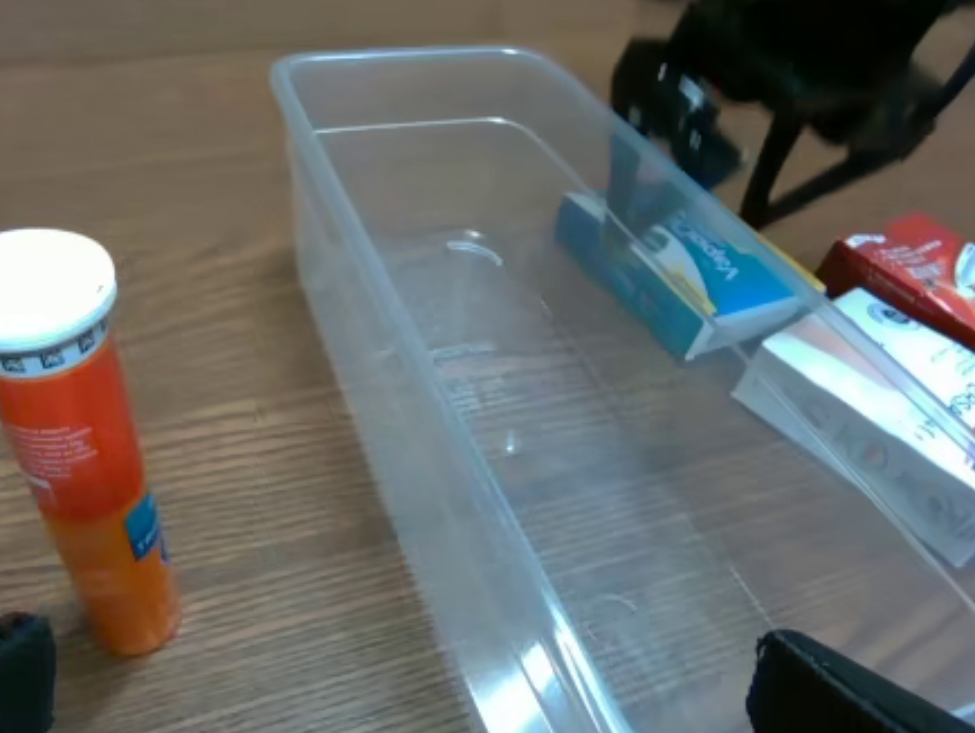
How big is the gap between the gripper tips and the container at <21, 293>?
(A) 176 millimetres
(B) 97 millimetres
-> (B)
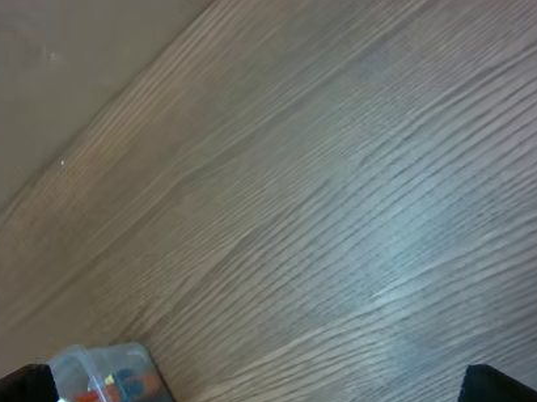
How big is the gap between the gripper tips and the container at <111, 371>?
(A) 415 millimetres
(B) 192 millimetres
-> (A)
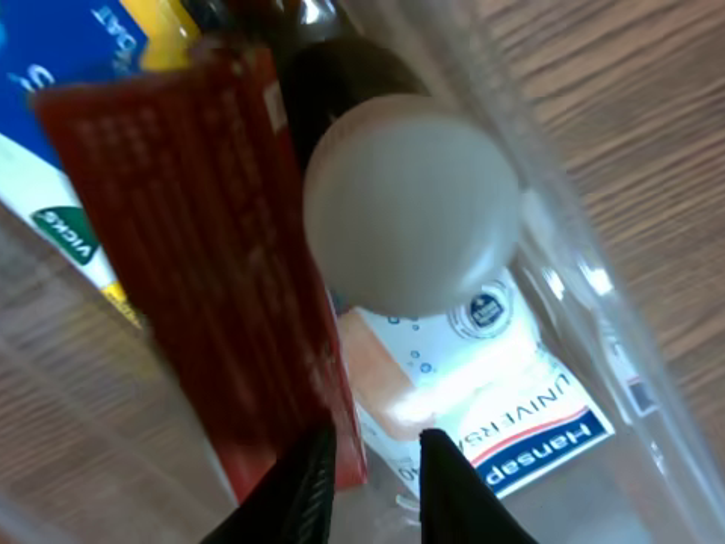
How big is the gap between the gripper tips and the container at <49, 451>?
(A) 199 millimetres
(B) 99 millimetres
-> (A)
